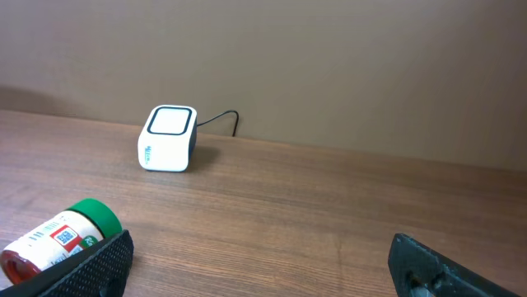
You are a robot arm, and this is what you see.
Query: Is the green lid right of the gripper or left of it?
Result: Left.
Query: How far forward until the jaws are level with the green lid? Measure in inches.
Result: 6.3 inches.
